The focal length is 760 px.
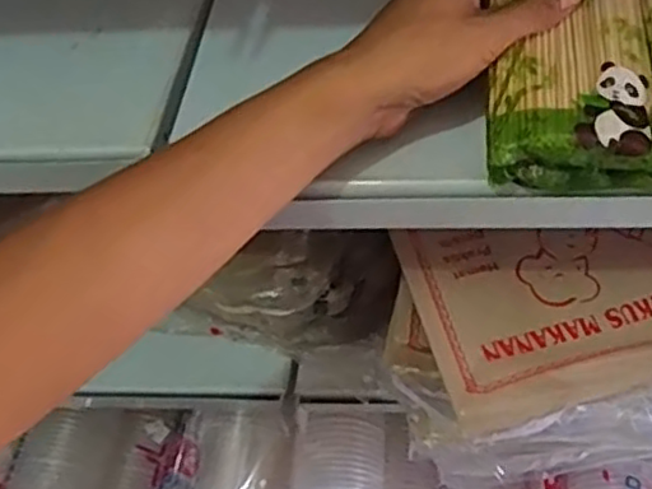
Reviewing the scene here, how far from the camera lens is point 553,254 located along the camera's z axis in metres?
0.533

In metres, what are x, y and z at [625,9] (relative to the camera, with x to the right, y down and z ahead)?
(0.165, -0.128, 0.406)

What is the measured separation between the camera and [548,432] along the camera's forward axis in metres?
0.451

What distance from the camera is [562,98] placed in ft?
1.232

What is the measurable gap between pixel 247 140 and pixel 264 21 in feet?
0.577

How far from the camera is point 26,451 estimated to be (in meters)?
0.890

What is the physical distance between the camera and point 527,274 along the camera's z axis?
528mm

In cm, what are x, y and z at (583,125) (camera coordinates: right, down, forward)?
(12.7, -5.8, 36.2)

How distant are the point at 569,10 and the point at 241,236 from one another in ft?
0.697

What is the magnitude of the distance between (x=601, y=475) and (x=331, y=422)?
0.266 meters

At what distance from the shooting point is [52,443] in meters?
0.906

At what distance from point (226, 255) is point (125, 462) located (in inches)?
24.58

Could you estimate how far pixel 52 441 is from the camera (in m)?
0.907

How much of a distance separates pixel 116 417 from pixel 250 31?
1.797ft

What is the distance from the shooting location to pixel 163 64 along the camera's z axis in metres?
0.501

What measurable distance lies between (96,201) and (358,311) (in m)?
0.370

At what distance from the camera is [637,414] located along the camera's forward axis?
447 mm

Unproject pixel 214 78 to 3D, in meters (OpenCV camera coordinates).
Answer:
(-0.064, -0.100, 0.491)
